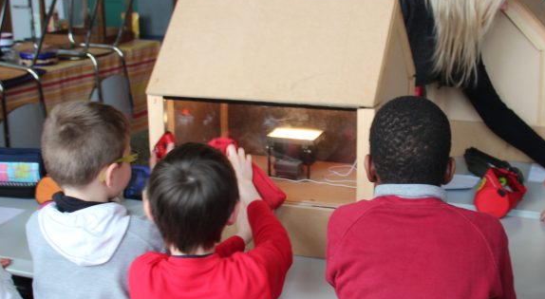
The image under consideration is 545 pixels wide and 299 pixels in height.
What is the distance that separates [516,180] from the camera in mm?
1989

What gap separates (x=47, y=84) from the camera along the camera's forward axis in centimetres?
392

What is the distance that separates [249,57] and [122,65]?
9.42ft

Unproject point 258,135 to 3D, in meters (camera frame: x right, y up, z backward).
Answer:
(-0.03, 0.04, -1.93)

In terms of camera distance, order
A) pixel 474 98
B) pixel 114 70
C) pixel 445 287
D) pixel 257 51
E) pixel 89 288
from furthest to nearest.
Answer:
1. pixel 114 70
2. pixel 474 98
3. pixel 257 51
4. pixel 89 288
5. pixel 445 287

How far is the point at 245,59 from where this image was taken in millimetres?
1754

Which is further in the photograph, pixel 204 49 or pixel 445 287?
pixel 204 49

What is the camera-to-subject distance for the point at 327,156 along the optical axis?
1.85 meters

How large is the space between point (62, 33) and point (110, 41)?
0.32 metres

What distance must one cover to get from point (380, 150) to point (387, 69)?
427 mm

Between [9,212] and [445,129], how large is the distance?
1282 millimetres

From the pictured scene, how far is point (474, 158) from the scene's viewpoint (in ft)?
7.33

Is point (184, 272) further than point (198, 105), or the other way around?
point (198, 105)

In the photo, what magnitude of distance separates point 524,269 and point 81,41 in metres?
3.57

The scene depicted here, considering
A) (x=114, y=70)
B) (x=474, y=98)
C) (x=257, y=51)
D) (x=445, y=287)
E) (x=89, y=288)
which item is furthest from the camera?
(x=114, y=70)

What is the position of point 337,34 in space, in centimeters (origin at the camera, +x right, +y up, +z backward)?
(14, 25, -171)

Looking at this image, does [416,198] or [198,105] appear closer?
[416,198]

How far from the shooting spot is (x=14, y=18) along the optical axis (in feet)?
19.9

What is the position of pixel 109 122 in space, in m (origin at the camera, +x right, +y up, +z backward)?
(-0.33, 0.05, -1.60)

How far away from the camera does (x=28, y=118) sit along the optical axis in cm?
374

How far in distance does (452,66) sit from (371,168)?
102 centimetres

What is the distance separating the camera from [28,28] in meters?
6.01

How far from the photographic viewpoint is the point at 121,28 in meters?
4.52
